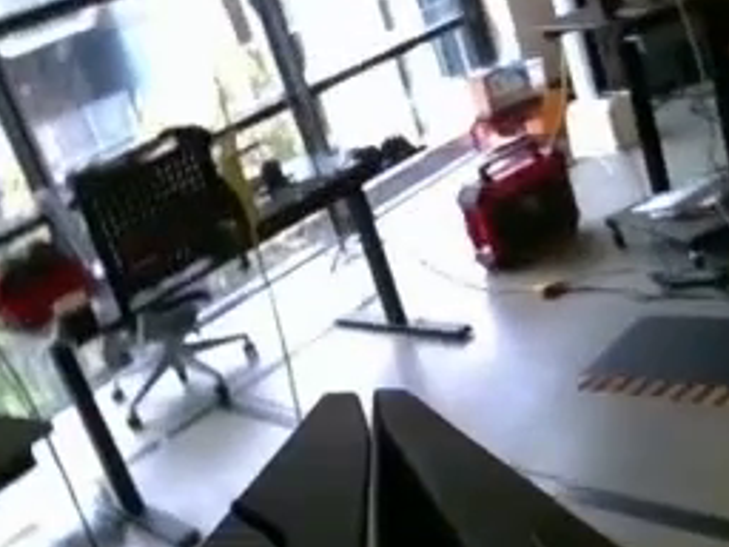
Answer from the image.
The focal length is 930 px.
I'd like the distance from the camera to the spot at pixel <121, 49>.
About 3.55 m.
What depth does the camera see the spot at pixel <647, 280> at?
About 3.53 m.
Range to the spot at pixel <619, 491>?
About 2.46 m.
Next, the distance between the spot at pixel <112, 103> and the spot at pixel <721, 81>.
About 2.26 m.
